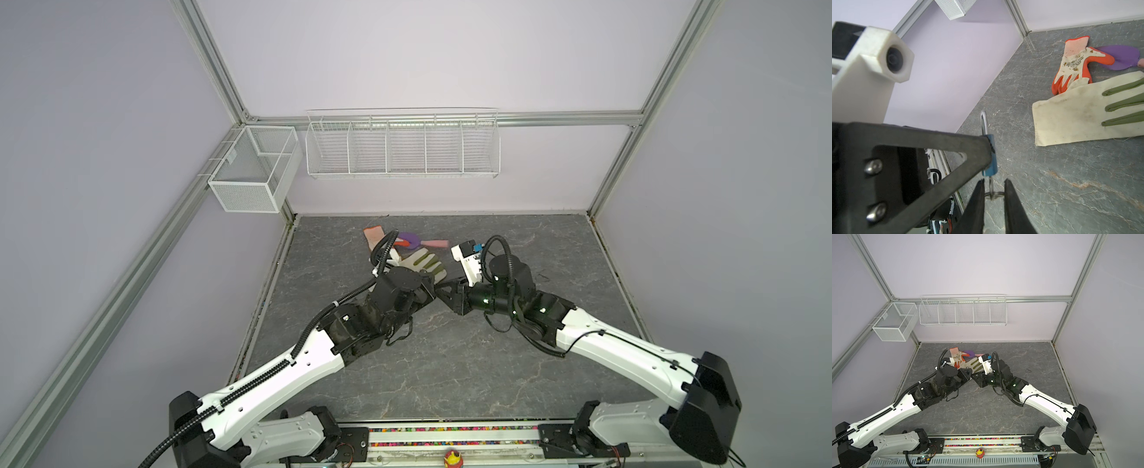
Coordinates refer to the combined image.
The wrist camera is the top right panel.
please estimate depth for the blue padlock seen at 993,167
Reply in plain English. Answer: From where the picture was taken, the blue padlock seen at 993,167 is about 85 millimeters away.
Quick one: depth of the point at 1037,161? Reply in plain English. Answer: The point at 1037,161 is at a depth of 340 millimeters.
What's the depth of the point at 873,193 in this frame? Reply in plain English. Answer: The image puts the point at 873,193 at a depth of 71 millimeters.
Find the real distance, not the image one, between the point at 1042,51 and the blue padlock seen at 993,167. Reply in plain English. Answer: The vector from the point at 1042,51 to the blue padlock seen at 993,167 has a length of 567 millimeters.
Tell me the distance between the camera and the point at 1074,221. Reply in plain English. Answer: The camera sees the point at 1074,221 at a depth of 246 millimeters.
